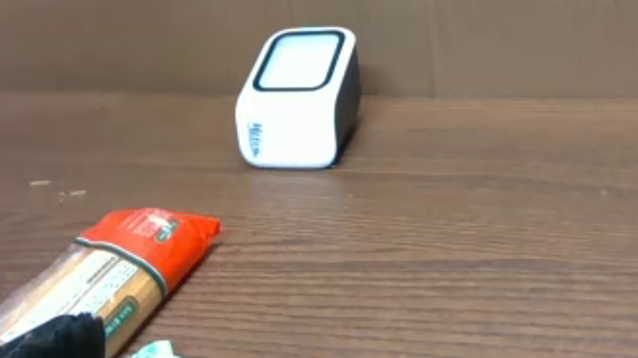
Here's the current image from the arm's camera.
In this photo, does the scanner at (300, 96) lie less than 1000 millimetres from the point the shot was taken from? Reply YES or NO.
YES
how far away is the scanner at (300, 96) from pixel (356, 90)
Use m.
~0.076 metres
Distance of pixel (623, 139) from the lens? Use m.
0.514 metres from the camera.
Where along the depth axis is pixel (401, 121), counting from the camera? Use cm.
Pixel (401, 121) sits about 61.6 centimetres away.
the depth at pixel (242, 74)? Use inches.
Roughly 29.3 inches.
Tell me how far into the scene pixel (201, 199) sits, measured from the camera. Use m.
0.541 metres.
